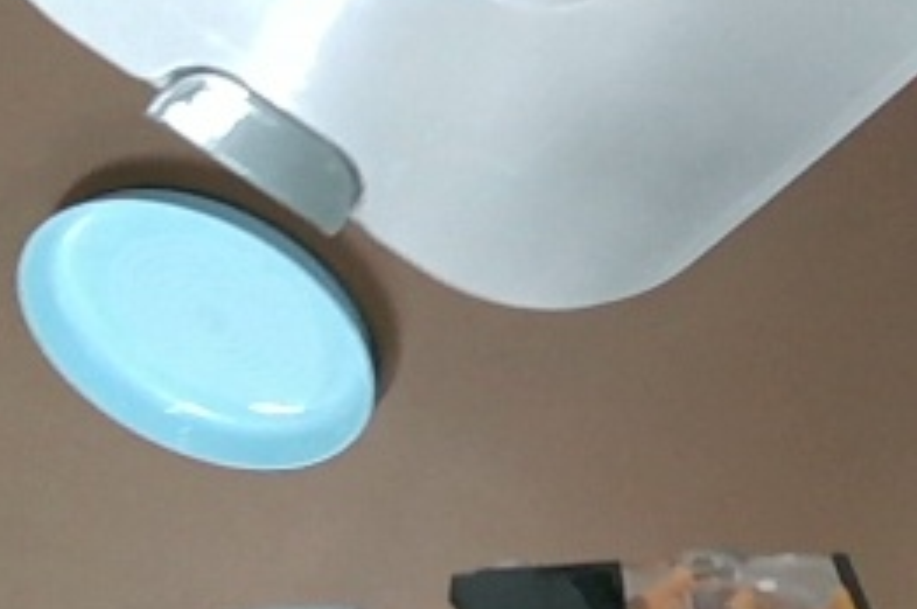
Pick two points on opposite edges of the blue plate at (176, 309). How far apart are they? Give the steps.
Actual size: about 18.7 cm
Edge pixels: (28, 242), (369, 413)
Apparent size = sqrt((369 - 28)^2 + (413 - 242)^2) = 381 px
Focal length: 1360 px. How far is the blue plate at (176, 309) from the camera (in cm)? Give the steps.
Depth = focal length * actual size / apparent size = 1360 * 18.7 / 381 = 66.8 cm
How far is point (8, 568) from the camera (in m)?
0.90
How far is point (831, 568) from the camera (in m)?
0.14
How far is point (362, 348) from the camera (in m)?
0.66
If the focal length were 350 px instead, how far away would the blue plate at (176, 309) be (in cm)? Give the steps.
Depth = focal length * actual size / apparent size = 350 * 18.7 / 381 = 17.2 cm
